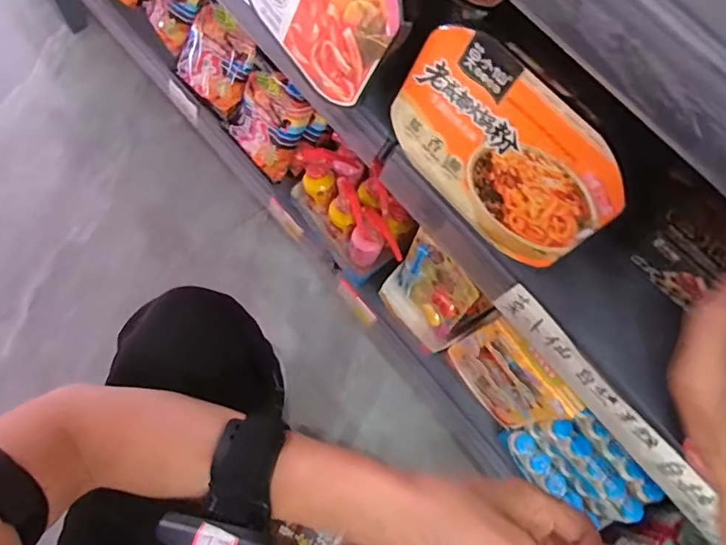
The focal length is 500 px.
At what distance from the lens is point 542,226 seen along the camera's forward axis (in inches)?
16.09

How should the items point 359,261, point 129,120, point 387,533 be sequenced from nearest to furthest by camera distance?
point 387,533 → point 359,261 → point 129,120

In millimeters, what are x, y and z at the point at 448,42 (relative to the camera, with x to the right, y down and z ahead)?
(64, -174, 387)

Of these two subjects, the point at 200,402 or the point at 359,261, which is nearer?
the point at 200,402

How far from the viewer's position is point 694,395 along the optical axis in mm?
240

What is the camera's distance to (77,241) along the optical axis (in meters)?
0.80

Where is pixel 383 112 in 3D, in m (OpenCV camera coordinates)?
(0.018, -0.147, 0.463)

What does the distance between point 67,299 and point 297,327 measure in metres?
0.37

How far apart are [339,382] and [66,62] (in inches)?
30.35

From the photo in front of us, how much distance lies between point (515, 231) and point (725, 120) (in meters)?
0.20

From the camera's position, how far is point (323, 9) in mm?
429

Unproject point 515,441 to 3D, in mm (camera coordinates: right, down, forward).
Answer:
(182, 203, 622)

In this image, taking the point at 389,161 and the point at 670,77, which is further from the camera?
the point at 389,161

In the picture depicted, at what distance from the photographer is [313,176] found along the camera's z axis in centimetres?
64.0

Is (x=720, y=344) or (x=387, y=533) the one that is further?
(x=387, y=533)

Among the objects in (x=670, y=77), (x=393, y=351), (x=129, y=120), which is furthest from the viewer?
(x=129, y=120)

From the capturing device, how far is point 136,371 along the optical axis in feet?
1.17

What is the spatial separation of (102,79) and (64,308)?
432 mm

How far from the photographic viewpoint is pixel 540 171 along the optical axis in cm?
38.8

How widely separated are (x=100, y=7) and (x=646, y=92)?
917 mm

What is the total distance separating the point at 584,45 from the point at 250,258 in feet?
2.12

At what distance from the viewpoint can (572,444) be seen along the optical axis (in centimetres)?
57.7

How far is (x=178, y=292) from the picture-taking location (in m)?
0.37
